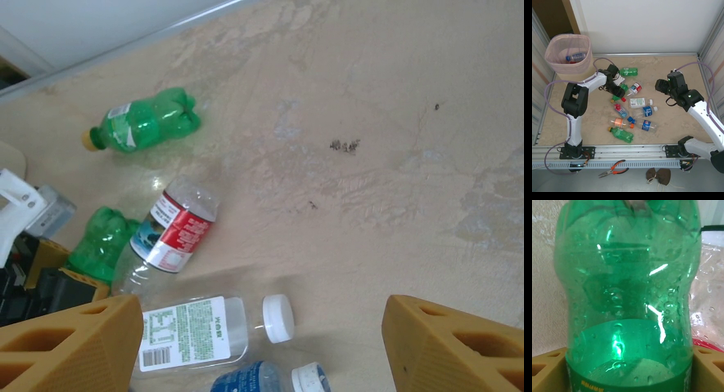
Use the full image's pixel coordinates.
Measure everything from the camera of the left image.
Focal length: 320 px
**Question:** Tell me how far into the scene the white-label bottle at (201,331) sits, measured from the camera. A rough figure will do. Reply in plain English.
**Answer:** Looking through the camera, the white-label bottle at (201,331) is about 29 centimetres away.

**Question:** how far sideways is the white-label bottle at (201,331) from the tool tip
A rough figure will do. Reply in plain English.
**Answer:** The lateral offset of the white-label bottle at (201,331) from the gripper fingertips is 6 centimetres to the left.

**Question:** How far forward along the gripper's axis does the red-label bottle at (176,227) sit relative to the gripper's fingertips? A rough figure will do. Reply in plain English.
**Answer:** The remaining forward travel before the fingers are even with the red-label bottle at (176,227) is 20 centimetres.

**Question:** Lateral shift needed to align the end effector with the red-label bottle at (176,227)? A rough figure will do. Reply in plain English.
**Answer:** The side-to-side move that centers the gripper on the red-label bottle at (176,227) is 8 centimetres to the left.

